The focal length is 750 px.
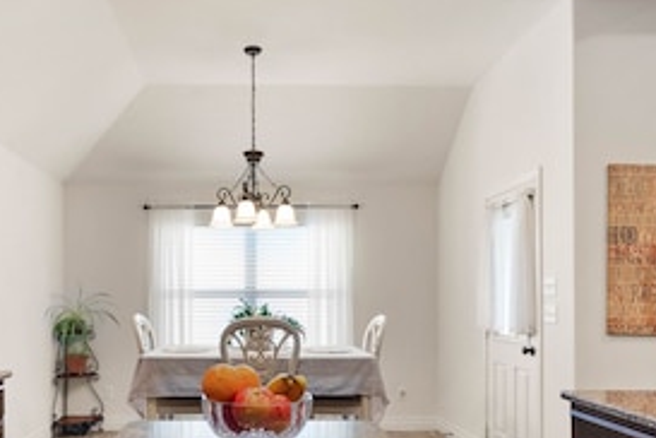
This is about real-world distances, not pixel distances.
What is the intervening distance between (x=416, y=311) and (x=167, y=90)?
309cm

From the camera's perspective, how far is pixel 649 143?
4.29 meters

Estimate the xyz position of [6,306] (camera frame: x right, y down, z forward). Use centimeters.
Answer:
(-234, 63, 516)

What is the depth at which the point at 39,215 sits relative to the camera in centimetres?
613

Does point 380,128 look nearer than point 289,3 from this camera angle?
No

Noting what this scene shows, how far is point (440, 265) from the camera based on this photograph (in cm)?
717

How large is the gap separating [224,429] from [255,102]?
17.4ft

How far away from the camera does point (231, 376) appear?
1.28 m

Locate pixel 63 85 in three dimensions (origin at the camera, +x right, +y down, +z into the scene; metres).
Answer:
(-1.83, -0.91, 5.10)

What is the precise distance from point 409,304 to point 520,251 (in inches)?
98.7

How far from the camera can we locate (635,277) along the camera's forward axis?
417 cm

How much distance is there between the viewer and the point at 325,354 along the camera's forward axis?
4818 millimetres

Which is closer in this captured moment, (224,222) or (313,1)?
(313,1)

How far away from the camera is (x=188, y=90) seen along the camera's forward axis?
623 cm

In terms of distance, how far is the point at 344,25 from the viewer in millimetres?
4923

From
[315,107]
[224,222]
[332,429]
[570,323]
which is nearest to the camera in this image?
[332,429]

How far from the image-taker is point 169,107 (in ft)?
20.8

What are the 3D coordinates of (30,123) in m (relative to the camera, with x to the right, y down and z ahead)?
(-2.14, -0.67, 5.25)

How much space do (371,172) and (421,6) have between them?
106 inches

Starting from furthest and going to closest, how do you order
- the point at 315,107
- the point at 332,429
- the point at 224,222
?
1. the point at 315,107
2. the point at 224,222
3. the point at 332,429

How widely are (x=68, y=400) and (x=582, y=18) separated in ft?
17.0

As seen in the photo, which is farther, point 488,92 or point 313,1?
point 488,92

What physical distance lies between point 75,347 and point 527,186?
13.8 feet
